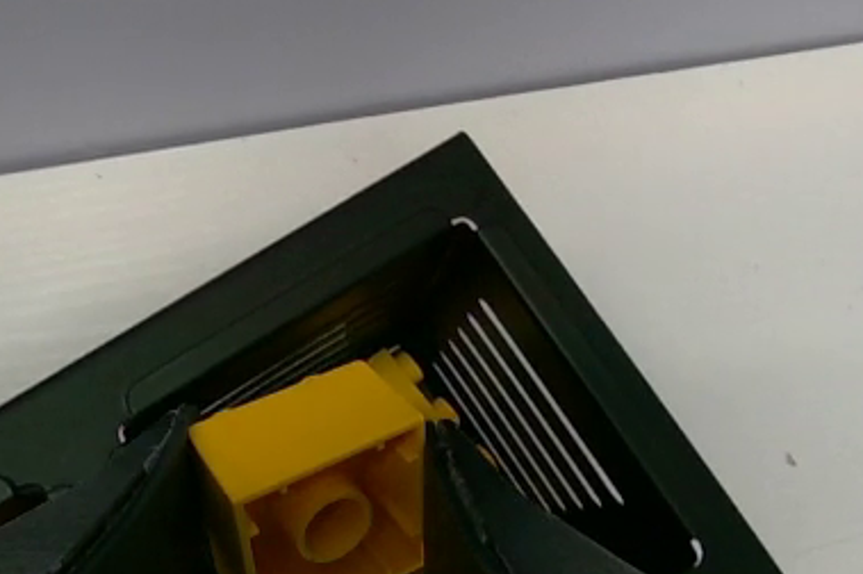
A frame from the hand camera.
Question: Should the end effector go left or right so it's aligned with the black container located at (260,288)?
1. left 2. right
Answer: 1.

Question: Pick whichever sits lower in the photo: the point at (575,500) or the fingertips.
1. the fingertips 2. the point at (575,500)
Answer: 2.

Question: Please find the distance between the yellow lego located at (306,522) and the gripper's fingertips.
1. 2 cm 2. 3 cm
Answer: 1.

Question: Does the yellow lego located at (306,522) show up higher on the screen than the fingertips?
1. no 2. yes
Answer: 1.

